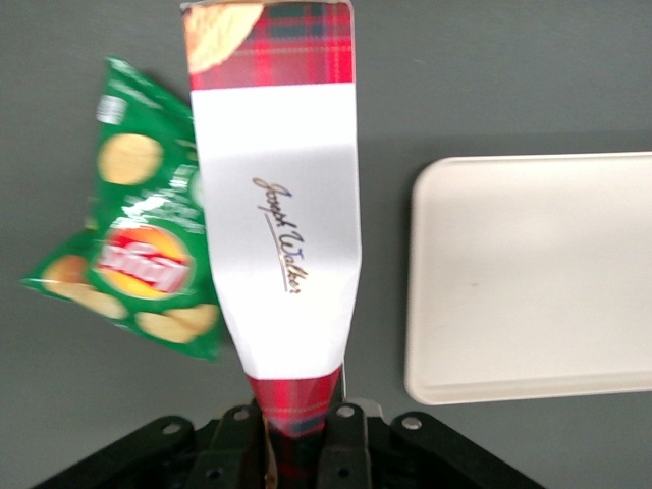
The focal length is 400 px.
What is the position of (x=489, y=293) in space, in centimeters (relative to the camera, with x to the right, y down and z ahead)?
(16.5, 4.5, 40.4)

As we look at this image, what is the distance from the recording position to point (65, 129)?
327 mm

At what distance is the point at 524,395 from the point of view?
44.9 cm

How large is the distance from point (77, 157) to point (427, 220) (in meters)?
0.31

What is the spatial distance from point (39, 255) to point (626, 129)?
1.813 feet

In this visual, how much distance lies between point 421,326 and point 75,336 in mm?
346

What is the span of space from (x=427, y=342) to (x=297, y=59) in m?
0.38

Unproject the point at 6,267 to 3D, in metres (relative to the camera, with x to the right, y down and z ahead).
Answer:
(-0.295, 0.016, 0.360)

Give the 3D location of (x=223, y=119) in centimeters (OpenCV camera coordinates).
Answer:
(-2.4, -2.9, 8.9)

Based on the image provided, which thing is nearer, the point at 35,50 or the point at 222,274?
the point at 222,274

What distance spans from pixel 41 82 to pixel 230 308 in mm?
331

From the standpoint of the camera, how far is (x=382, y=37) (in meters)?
0.32

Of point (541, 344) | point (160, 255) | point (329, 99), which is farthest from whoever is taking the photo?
point (541, 344)

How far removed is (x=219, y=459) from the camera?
8.9 centimetres

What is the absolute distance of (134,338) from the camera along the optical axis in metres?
0.39

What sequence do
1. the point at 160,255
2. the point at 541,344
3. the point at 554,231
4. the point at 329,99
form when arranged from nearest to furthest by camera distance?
1. the point at 329,99
2. the point at 160,255
3. the point at 554,231
4. the point at 541,344

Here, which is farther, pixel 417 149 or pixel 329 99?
pixel 417 149

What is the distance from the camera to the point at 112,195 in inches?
11.20

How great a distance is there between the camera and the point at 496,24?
12.90 inches

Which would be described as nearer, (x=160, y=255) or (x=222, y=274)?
(x=222, y=274)

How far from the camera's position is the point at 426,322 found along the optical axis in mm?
408

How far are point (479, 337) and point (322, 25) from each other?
399 mm

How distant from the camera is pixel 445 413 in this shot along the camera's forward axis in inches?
17.72
